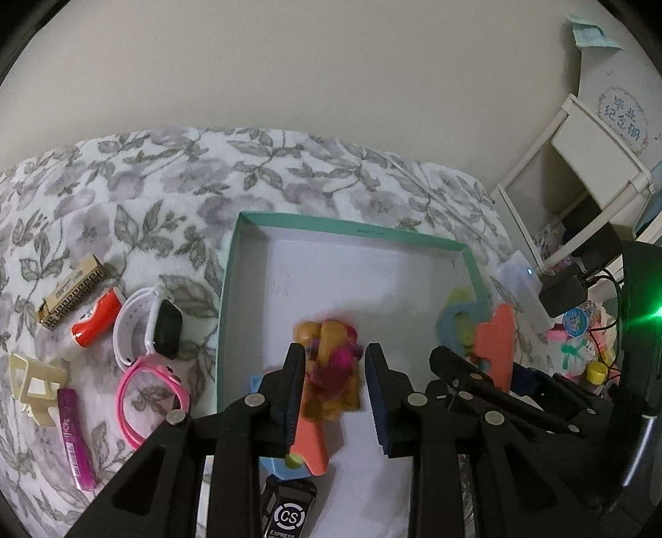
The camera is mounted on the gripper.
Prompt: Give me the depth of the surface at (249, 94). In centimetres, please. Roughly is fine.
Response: 28 centimetres

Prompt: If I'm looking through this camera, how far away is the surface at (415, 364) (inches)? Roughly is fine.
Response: 8 inches

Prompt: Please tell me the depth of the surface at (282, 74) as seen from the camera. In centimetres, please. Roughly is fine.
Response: 27 centimetres

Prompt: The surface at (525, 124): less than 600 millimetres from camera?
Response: yes

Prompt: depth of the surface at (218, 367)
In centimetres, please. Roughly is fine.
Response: 13 centimetres

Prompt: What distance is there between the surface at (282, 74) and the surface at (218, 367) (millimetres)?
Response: 335 millimetres

